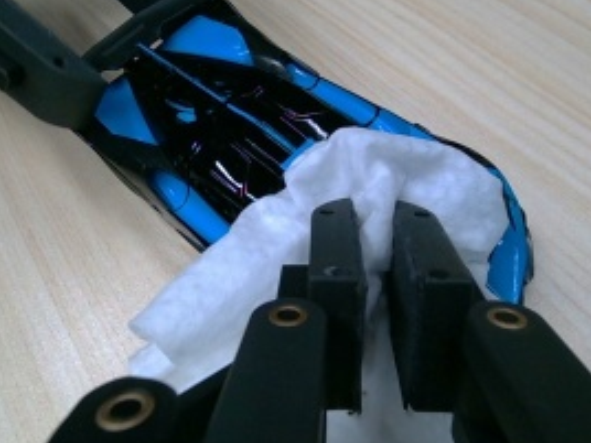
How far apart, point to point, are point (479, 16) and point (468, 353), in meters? approx 0.160 meters
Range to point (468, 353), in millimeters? 66 millimeters from the camera.
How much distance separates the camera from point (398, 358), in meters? 0.083 meters or so.
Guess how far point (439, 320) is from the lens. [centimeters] It's about 7.0 centimeters away.
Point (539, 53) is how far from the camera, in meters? Approximately 0.167 meters.
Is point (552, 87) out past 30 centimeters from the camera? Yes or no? No.
